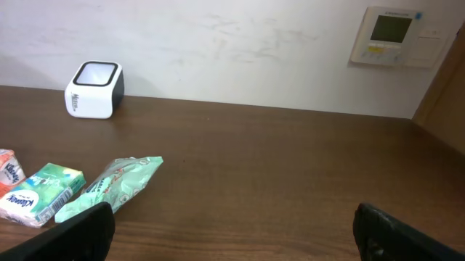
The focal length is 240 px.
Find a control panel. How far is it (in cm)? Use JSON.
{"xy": [392, 36], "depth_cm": 59.4}
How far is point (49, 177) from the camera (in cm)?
29.1
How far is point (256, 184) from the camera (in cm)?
36.5
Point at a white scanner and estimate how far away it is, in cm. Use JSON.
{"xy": [95, 89], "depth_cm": 47.3}
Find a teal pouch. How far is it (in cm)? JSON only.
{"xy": [110, 189], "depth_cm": 26.9}
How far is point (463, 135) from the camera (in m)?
0.577
